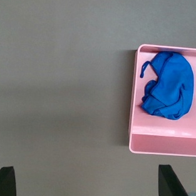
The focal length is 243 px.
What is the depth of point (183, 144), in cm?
60.1
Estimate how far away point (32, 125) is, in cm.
64.4
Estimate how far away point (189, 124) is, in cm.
64.1
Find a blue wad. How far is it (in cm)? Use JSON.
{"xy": [169, 85], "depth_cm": 59.3}
